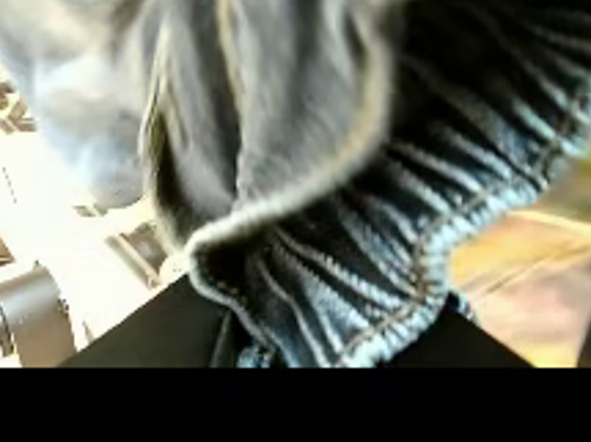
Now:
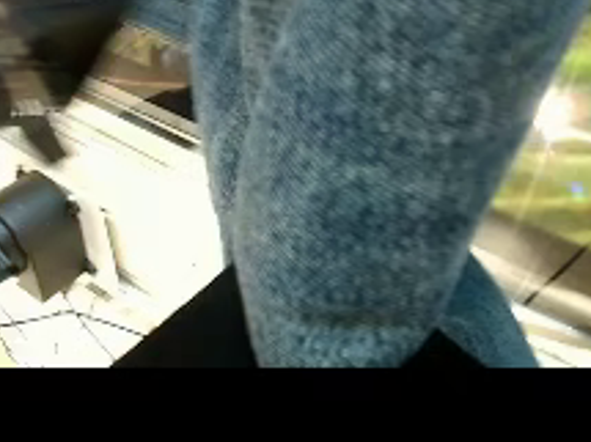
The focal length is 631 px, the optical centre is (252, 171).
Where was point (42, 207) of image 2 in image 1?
[37, 294]
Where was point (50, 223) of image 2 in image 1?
[41, 310]
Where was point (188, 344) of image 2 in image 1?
on the gripper
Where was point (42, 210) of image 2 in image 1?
[36, 297]
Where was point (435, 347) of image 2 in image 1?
on the gripper
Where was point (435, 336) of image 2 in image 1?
on the gripper
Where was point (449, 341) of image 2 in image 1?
on the gripper
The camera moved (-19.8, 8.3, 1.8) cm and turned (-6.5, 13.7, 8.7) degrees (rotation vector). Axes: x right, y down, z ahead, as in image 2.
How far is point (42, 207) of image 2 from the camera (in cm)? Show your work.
In image 1: (37, 294)
Lens distortion: small
Corrected for the turn = (37, 294) rotated by (6.5, -13.7, -8.7) degrees = (-124, 277)
Disparity in x = -124 − 42 = -166 px
Pixels from centre = -124 − 252 = -376 px
Depth = (focal length × move right − pixels from centre × move ahead) ÷ disparity = (631 × (-19.8) − (-376) × 1.8) ÷ (-166) = (-12493.8 − (-676.8)) ÷ (-166) = -11817 ÷ (-166) = 71.2 cm
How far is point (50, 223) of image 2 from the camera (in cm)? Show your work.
In image 1: (41, 310)
Lens distortion: small
Corrected for the turn = (41, 310) rotated by (6.5, -13.7, -8.7) degrees = (-116, 293)
Disparity in x = -116 − 50 = -166 px
Pixels from centre = -116 − 252 = -368 px
Depth = (focal length × move right − pixels from centre × move ahead) ÷ disparity = (631 × (-19.8) − (-368) × 1.8) ÷ (-166) = (-12493.8 − (-662.4)) ÷ (-166) = -11831.4 ÷ (-166) = 71.3 cm
